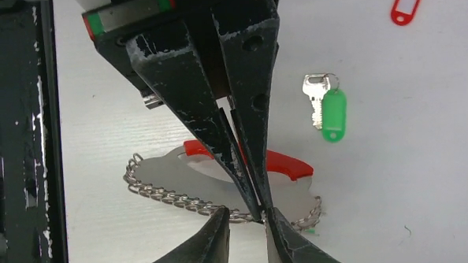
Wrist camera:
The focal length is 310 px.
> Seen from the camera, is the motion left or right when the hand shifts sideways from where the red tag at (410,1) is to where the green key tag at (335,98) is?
left
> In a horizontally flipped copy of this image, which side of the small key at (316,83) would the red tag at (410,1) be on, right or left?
left
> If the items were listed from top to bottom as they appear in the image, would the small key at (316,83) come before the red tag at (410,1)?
no
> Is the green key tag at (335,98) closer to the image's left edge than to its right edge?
no
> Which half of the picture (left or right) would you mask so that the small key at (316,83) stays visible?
left
